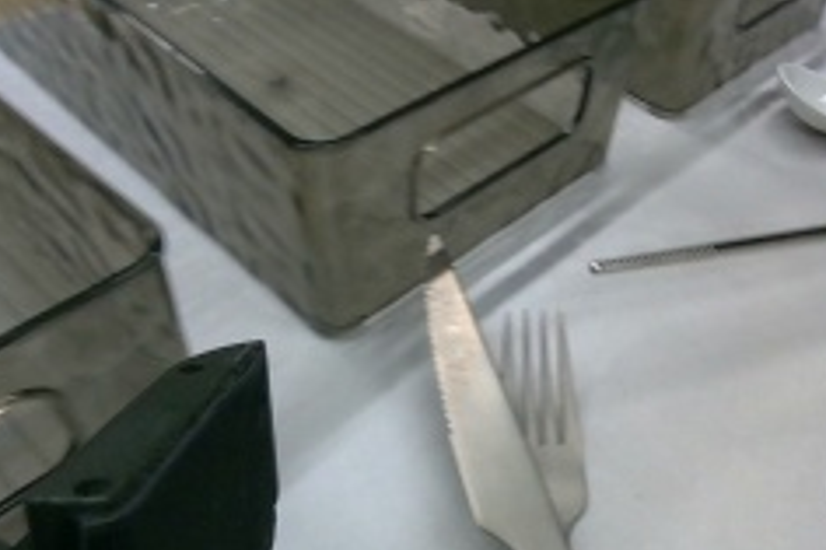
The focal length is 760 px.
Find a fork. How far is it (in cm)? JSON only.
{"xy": [537, 369], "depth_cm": 24.6}
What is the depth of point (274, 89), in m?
0.328
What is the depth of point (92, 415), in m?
0.171
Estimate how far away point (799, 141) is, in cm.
34.3
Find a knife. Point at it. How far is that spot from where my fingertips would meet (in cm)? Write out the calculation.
Where the fingertips would meet: at (561, 380), depth ~ 11.4 cm
Knife: at (516, 516), depth ~ 19.4 cm
Ahead = object depth - fingertip depth = 19.4 - 11.4 = 8.0 cm
Right of the fingertips ~ -0.5 cm
Down from the fingertips ~ 4.0 cm
Straight-line distance = sqrt(ahead**2 + right**2 + down**2) = sqrt(8.0**2 + (-0.5)**2 + 4.0**2) = 9.0 cm
